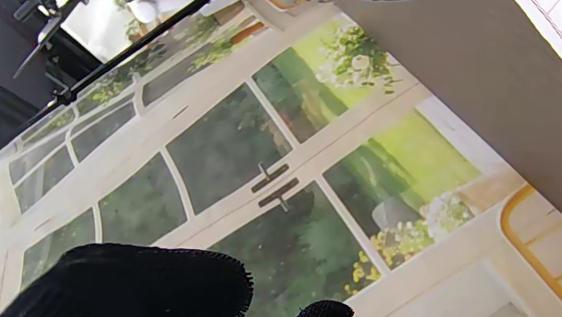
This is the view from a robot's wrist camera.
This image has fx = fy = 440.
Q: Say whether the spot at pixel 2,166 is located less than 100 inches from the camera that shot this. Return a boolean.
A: true
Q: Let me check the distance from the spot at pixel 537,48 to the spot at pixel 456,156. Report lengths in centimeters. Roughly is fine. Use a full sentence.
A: A string stretched from the spot at pixel 537,48 to the spot at pixel 456,156 would measure 26 centimeters.
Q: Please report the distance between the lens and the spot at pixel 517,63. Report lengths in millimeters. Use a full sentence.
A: The spot at pixel 517,63 sits 380 millimeters from the camera.
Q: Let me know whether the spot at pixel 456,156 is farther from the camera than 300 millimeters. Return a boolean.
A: true
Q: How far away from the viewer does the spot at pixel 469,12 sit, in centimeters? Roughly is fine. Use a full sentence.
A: The spot at pixel 469,12 has a depth from the camera of 41 centimeters.
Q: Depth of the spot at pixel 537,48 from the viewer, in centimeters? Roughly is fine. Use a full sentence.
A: The camera is separated from the spot at pixel 537,48 by 34 centimeters.
